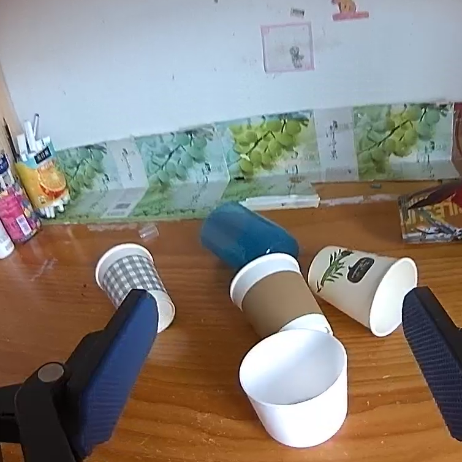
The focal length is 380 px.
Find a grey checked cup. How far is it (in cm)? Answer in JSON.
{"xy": [133, 278], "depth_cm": 35.3}
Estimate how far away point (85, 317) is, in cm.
39.0
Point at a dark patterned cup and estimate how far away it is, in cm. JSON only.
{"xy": [451, 214], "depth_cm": 37.1}
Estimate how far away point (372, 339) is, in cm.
32.0
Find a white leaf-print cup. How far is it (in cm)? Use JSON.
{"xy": [361, 286], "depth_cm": 30.3}
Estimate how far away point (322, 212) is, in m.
0.510
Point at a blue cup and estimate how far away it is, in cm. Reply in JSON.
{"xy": [249, 232], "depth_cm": 40.2}
